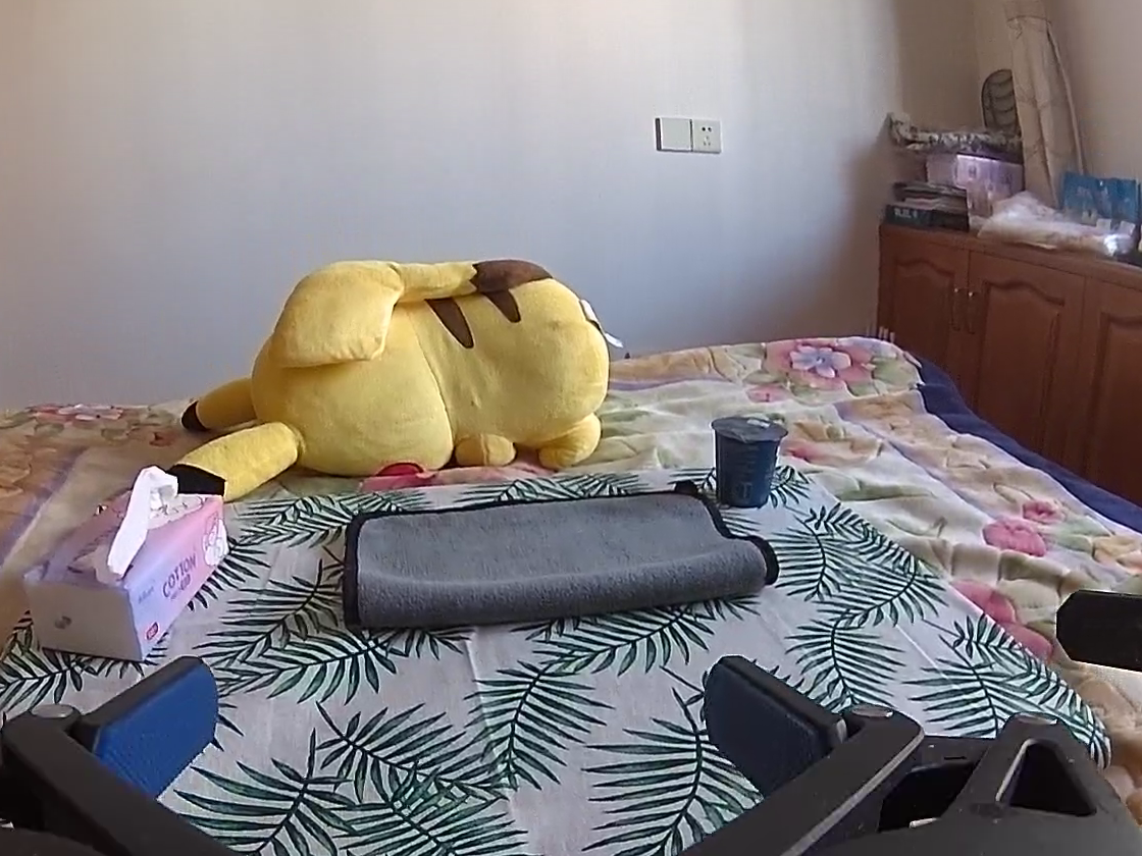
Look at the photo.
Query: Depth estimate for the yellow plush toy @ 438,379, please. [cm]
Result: 78 centimetres
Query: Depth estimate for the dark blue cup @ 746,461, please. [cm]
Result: 62 centimetres
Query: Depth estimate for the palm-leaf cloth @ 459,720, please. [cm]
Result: 39 centimetres
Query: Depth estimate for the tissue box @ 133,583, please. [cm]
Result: 43 centimetres
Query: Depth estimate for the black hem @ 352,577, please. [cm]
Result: 50 centimetres
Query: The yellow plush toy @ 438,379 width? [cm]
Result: 21 centimetres
